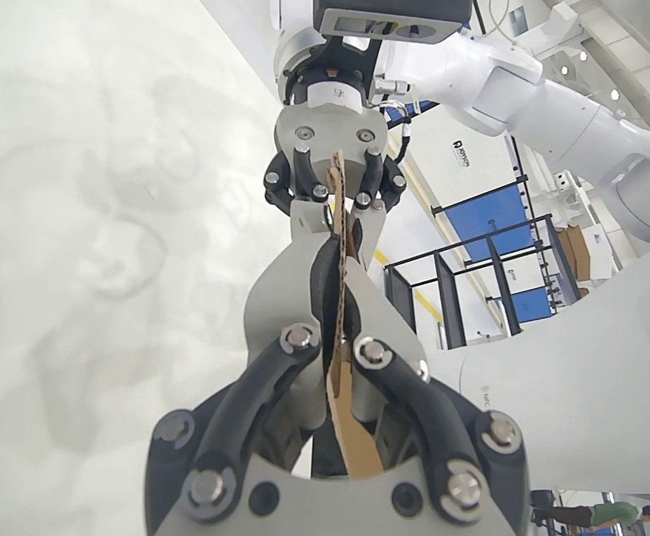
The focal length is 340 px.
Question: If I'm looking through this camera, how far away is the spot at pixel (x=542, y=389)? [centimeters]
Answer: 40.1cm

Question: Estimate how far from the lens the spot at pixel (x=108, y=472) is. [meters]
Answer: 0.237m

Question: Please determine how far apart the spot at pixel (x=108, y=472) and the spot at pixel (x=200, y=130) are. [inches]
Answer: 14.3in

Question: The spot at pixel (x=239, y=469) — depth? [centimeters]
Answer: 6.2cm

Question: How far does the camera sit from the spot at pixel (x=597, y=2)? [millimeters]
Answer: 3896mm

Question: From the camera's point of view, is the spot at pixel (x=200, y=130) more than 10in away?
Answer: yes

